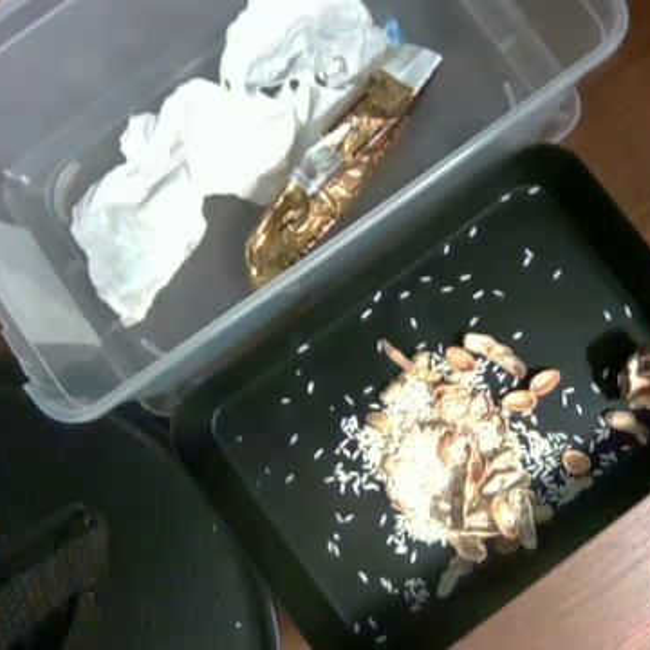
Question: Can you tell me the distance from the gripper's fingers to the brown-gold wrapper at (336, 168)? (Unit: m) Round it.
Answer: About 0.27 m.

